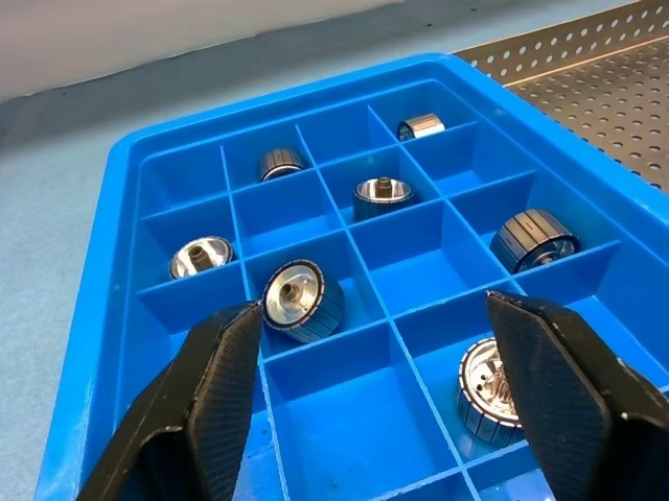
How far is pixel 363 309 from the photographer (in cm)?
21.1

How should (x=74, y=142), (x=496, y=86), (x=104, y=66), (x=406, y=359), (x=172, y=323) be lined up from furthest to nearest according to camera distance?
(x=104, y=66) → (x=74, y=142) → (x=496, y=86) → (x=172, y=323) → (x=406, y=359)

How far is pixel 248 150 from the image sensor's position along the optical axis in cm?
28.0

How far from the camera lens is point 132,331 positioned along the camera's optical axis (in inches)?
6.98

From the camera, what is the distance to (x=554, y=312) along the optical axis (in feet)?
0.262

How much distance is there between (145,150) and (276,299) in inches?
5.67

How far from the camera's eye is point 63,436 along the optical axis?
0.129 meters

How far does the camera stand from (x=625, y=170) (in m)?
0.181

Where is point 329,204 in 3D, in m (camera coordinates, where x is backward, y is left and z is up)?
(-0.235, 0.002, 0.028)

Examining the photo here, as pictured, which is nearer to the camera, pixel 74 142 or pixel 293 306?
pixel 293 306

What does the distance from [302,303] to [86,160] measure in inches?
11.98

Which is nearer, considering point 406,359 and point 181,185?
point 406,359

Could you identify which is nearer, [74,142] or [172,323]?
[172,323]

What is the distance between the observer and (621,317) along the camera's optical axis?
0.182m

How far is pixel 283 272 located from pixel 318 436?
76 mm

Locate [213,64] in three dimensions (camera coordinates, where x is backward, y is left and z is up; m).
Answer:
(-0.487, 0.142, 0.225)

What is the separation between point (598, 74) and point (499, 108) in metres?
0.189

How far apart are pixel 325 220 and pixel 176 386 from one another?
0.199m

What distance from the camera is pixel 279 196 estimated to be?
250mm

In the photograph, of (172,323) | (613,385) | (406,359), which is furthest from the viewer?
(172,323)

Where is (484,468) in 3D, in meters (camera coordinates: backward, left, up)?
(-0.131, -0.048, -0.069)

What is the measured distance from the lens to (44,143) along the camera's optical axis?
1.354ft

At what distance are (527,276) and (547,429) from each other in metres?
0.108
